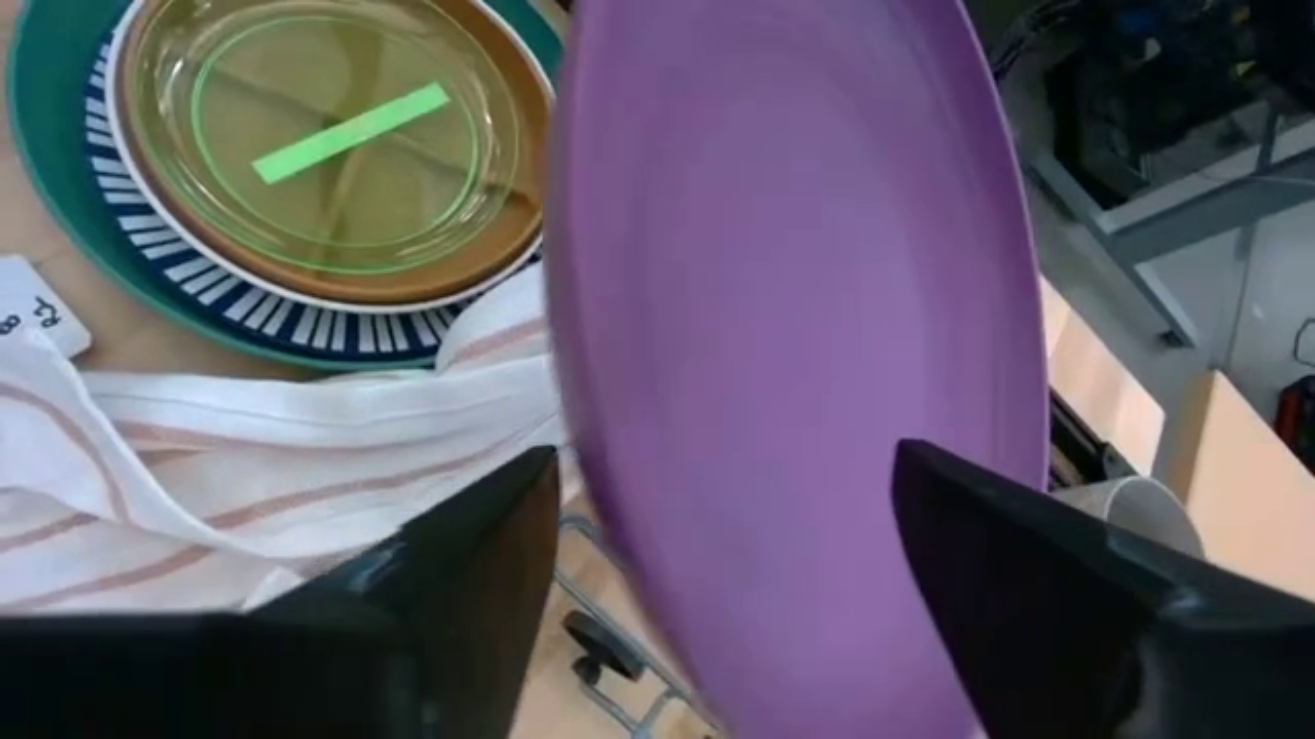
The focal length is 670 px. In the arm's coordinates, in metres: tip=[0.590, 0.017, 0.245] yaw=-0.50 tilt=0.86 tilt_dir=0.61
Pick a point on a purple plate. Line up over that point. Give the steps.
Purple plate: at (792, 259)
Where the gripper would land: (686, 495)
Offset right in the picture ≈ 0.032 m
Offset up in the picture ≈ 0.061 m
Picture right, in the arm's axes = (cos(yaw), sin(yaw)) = (cos(-0.50), sin(-0.50)) = (0.878, -0.479)
Picture up, in the arm's axes = (-sin(yaw), cos(yaw)) = (0.479, 0.878)
Move = offset right · picture right + offset up · picture up = 0.032 · (0.878, -0.479) + 0.061 · (0.479, 0.878) = (0.057, 0.038) m
New position = tip + move = (0.590, 0.017) + (0.057, 0.038) = (0.647, 0.055) m
Length of the move = √(0.057² + 0.038²) = 0.069 m
Lined up to begin with (within 0.02 m)? 0.069 ≥ 0.02, so no
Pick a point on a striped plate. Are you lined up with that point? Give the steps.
Striped plate: at (395, 339)
Where the gripper would land: (686, 495)
Offset right in the picture ≈ -0.040 m
Offset up in the picture ≈ 0.100 m
Picture right, in the arm's axes = (cos(yaw), sin(yaw)) = (cos(-0.50), sin(-0.50)) = (0.878, -0.479)
Picture up, in the arm's axes = (-sin(yaw), cos(yaw)) = (0.479, 0.878)
Move = offset right · picture right + offset up · picture up = -0.040 · (0.878, -0.479) + 0.100 · (0.479, 0.878) = (0.013, 0.107) m
New position = tip + move = (0.590, 0.017) + (0.013, 0.107) = (0.603, 0.124) m
Length of the move = √(0.013² + 0.107²) = 0.108 m
Lined up (within 0.02 m)? 0.108 ≥ 0.02, so no
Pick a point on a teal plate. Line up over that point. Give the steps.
Teal plate: at (38, 62)
Where the gripper would land: (686, 495)
Offset right in the picture ≈ -0.187 m
Offset up in the picture ≈ 0.184 m
Picture right, in the arm's axes = (cos(yaw), sin(yaw)) = (cos(-0.50), sin(-0.50)) = (0.878, -0.479)
Picture up, in the arm's axes = (-sin(yaw), cos(yaw)) = (0.479, 0.878)
Move = offset right · picture right + offset up · picture up = -0.187 · (0.878, -0.479) + 0.184 · (0.479, 0.878) = (-0.076, 0.251) m
New position = tip + move = (0.590, 0.017) + (-0.076, 0.251) = (0.514, 0.268) m
Length of the move = √((-0.076)² + 0.251²) = 0.262 m
Lined up to begin with (within 0.02 m)? 0.262 ≥ 0.02, so no
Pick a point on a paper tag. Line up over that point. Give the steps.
Paper tag: at (33, 308)
Where the gripper would land: (686, 495)
Offset right in the picture ≈ -0.175 m
Offset up in the picture ≈ 0.097 m
Picture right, in the arm's axes = (cos(yaw), sin(yaw)) = (cos(-0.50), sin(-0.50)) = (0.878, -0.479)
Picture up, in the arm's axes = (-sin(yaw), cos(yaw)) = (0.479, 0.878)
Move = offset right · picture right + offset up · picture up = -0.175 · (0.878, -0.479) + 0.097 · (0.479, 0.878) = (-0.107, 0.169) m
New position = tip + move = (0.590, 0.017) + (-0.107, 0.169) = (0.483, 0.186) m
Length of the move = √((-0.107)² + 0.169²) = 0.200 m
Lined up to begin with (within 0.02 m)? 0.200 ≥ 0.02, so no
